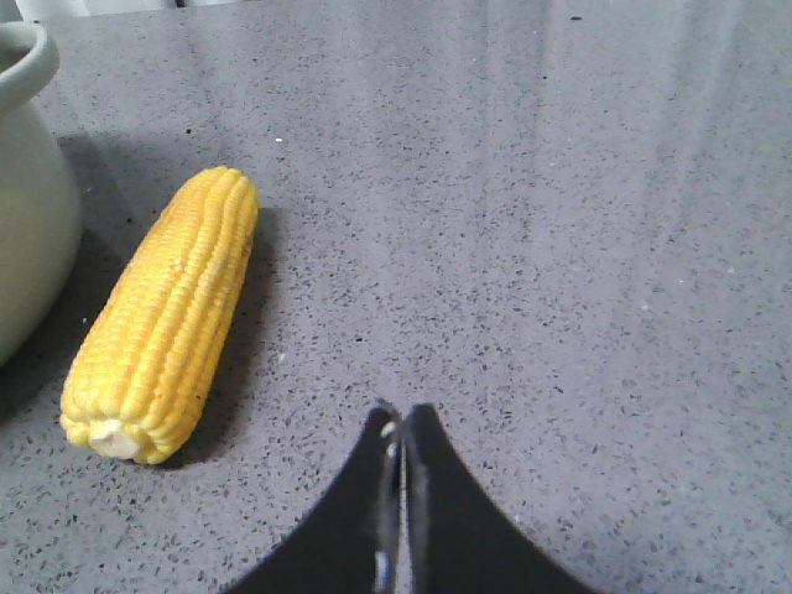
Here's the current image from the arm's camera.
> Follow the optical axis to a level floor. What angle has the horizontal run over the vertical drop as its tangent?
44 deg
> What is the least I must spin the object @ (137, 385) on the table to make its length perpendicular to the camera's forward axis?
82 deg
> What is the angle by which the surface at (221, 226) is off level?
41 deg
